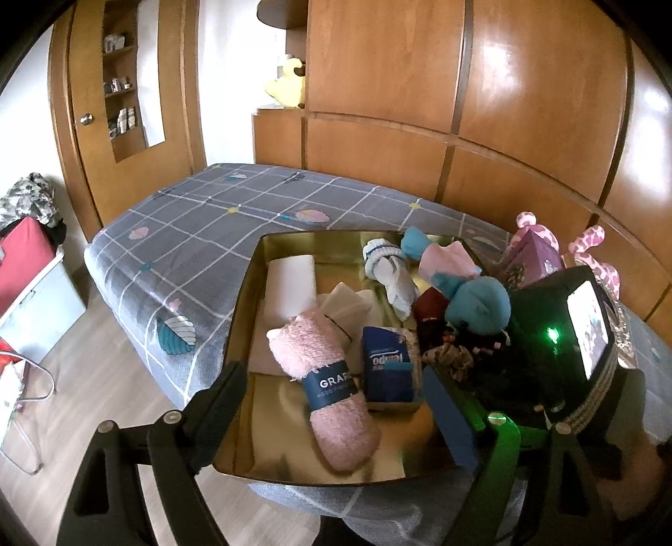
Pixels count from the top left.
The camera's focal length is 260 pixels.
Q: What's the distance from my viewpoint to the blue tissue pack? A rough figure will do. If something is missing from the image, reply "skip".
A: 8 inches
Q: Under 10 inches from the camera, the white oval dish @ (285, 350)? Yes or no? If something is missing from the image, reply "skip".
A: skip
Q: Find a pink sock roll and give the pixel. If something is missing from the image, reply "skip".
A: (332, 391)
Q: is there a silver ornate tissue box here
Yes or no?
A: No
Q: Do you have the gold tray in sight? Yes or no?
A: Yes
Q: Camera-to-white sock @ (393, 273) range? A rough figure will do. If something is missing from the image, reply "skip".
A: 10 inches
